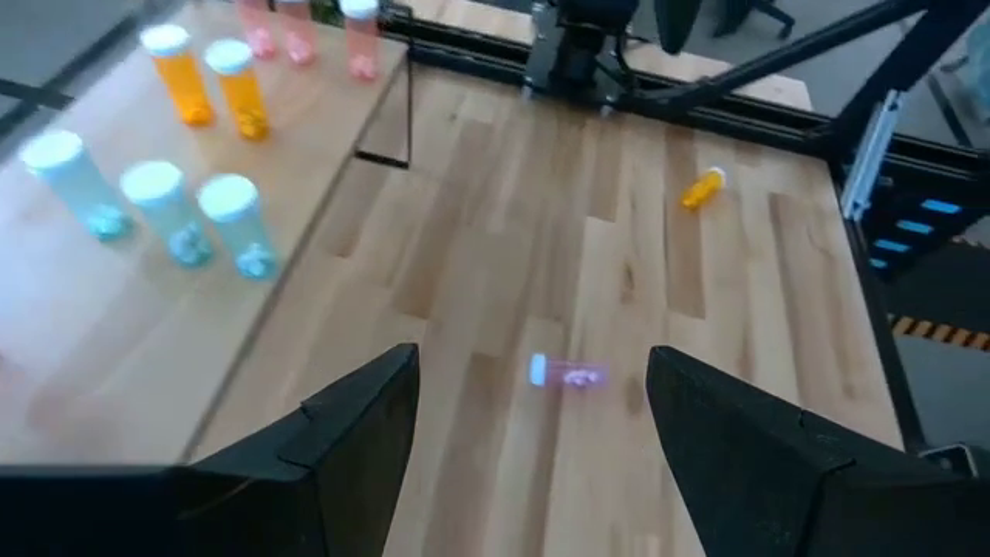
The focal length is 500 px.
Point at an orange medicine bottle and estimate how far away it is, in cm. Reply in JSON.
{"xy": [228, 53], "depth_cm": 30.8}
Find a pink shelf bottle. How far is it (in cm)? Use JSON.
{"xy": [263, 39], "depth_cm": 39.9}
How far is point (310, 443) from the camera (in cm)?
6.3
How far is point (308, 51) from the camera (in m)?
0.401
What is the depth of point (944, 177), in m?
0.648
